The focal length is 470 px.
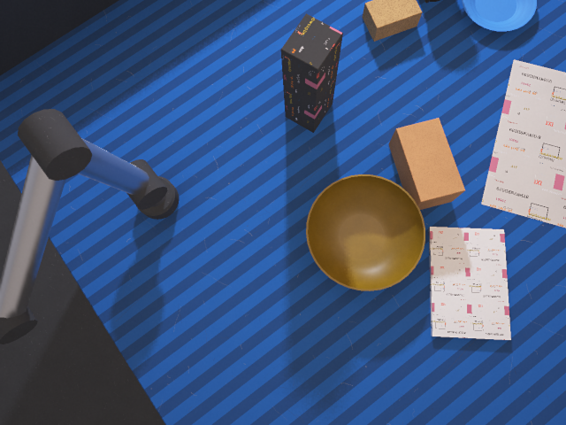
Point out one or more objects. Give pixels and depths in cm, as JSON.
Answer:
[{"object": "box", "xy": [310, 71], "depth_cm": 67.7}, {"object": "book", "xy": [469, 283], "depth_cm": 79.3}]

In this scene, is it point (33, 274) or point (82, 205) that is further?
point (82, 205)

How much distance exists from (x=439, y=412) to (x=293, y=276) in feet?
1.049

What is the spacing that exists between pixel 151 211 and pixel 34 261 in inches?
9.05

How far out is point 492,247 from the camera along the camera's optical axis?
0.806 metres

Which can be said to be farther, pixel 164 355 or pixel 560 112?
pixel 560 112

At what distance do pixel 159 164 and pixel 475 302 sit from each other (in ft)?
1.984

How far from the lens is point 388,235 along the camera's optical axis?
822 mm

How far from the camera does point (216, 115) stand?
2.928 ft

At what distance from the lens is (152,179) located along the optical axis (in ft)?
2.435

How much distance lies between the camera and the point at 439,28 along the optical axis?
0.920m

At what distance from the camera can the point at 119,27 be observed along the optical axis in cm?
94.4

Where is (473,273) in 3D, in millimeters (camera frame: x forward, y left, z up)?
(797, -322, -102)

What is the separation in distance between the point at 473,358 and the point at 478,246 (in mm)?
185

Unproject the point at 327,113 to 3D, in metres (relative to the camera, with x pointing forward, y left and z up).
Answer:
(0.886, -0.084, 0.185)

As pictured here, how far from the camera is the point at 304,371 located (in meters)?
0.779

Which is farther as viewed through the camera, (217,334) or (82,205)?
(82,205)

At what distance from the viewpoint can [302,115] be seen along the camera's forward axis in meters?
0.833
